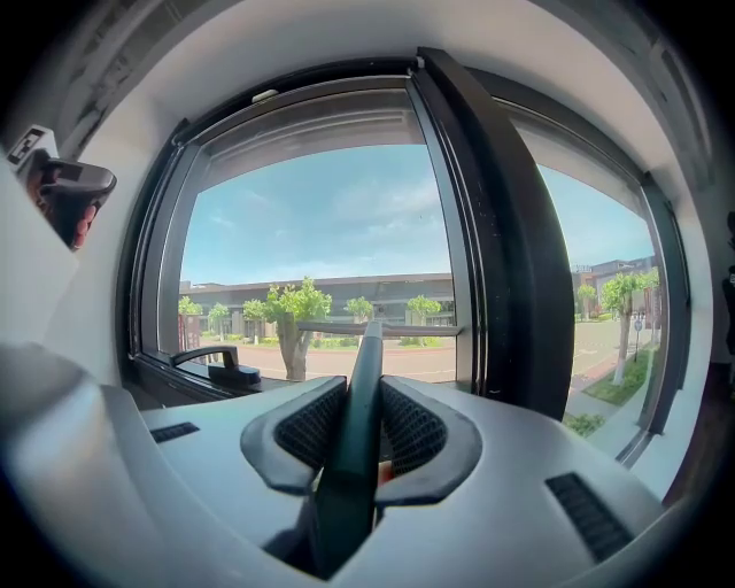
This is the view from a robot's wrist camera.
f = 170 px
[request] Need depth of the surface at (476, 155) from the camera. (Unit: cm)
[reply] roughly 19 cm
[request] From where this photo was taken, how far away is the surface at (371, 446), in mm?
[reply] roughly 70 mm
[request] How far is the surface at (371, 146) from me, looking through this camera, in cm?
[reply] roughly 32 cm
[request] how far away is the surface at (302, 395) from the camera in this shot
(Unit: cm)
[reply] roughly 7 cm
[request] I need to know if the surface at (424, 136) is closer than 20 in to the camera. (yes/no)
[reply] yes
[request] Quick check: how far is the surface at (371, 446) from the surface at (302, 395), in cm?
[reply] roughly 4 cm
